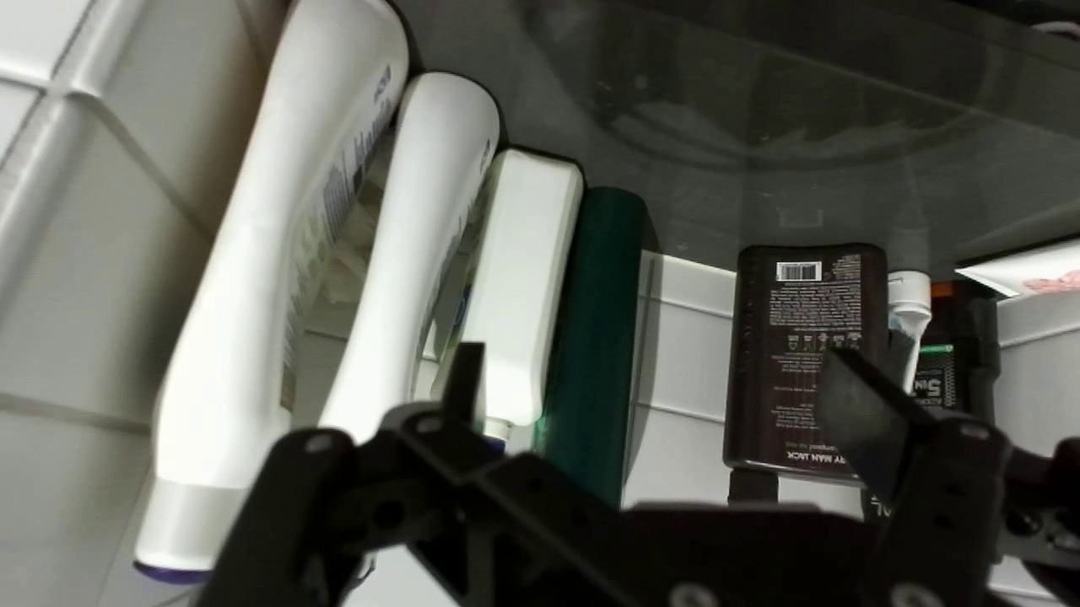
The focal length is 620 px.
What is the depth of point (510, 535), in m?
0.09
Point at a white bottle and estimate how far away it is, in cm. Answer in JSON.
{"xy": [523, 270], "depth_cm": 31.0}
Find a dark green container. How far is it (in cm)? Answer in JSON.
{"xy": [599, 337], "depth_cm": 32.3}
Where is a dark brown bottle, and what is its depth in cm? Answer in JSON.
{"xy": [793, 354], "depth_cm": 35.5}
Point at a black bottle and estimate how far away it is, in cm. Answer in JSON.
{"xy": [936, 372], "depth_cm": 37.3}
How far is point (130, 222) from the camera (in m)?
0.18
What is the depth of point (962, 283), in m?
0.38
